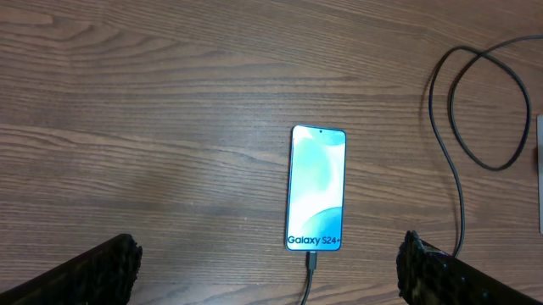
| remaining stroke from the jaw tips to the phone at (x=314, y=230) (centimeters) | 19.8 |
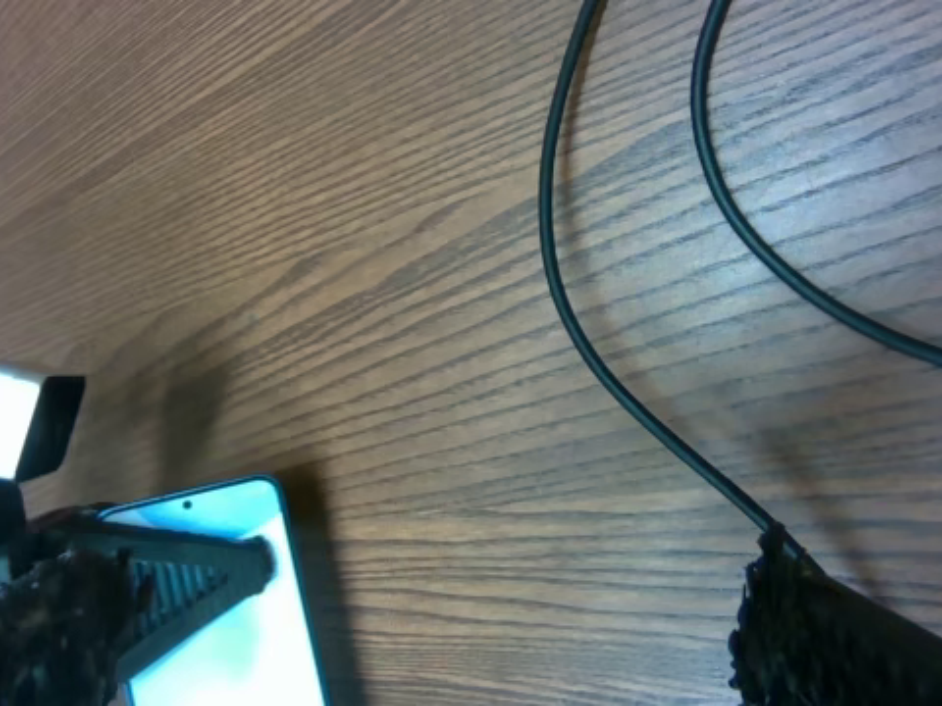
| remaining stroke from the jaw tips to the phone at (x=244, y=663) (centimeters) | 12.4 |
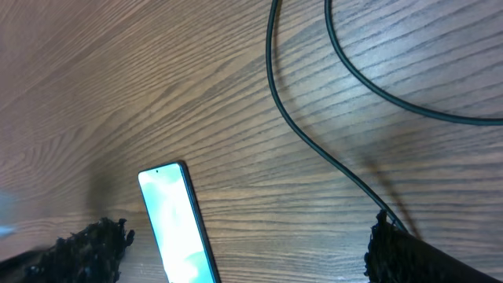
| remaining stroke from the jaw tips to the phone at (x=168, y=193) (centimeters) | 16.3 |
